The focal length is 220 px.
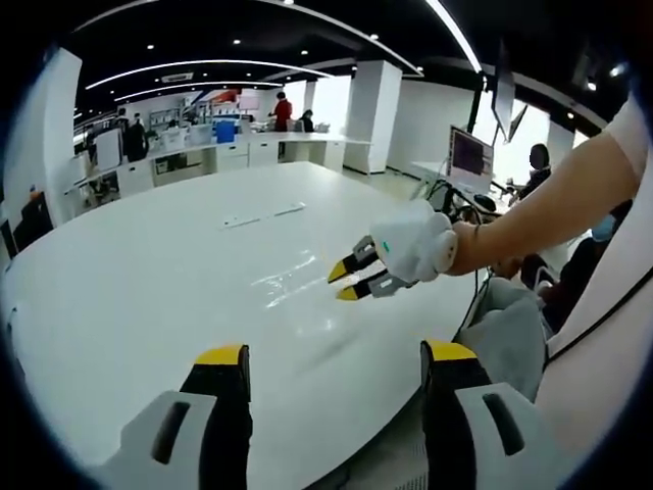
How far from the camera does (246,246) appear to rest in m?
0.49

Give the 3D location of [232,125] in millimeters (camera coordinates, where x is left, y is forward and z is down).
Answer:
(1164, 2044, -1396)

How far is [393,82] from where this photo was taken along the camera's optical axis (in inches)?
131.93

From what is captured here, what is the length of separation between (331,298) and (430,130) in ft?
15.89

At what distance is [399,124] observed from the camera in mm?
4317

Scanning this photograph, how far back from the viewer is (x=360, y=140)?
372.1cm

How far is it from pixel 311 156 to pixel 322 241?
303.8 centimetres

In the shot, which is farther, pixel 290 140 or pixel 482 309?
pixel 290 140

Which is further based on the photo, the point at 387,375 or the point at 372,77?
the point at 372,77

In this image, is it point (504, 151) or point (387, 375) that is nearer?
point (387, 375)

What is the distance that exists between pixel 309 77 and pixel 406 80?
9.579 feet

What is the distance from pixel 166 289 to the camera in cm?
33.0

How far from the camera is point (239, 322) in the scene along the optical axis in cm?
31.5

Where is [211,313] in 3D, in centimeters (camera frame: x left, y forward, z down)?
(20.5, 31.5, 11.7)

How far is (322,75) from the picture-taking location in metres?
4.67

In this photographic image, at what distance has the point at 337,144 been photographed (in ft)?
10.12

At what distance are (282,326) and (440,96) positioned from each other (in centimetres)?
514.3

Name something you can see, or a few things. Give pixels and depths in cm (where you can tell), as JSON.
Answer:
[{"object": "lit monitor", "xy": [471, 153], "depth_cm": 76.3}, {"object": "clear zip bag", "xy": [291, 278]}, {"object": "white counter", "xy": [153, 265], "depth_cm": 37.1}]
